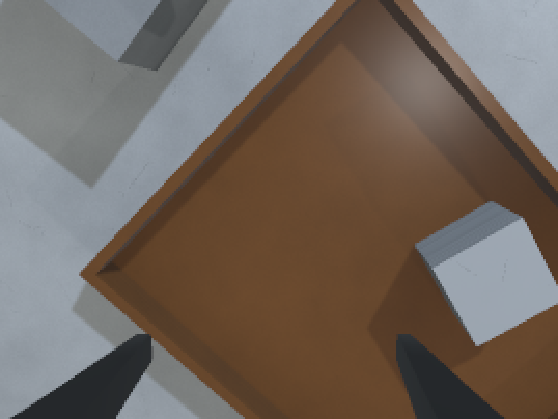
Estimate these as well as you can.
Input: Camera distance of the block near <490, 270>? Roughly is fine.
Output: Approximately 206 millimetres.
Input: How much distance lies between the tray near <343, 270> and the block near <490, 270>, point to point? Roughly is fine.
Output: Approximately 67 millimetres.
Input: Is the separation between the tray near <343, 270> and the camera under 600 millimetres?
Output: Yes.
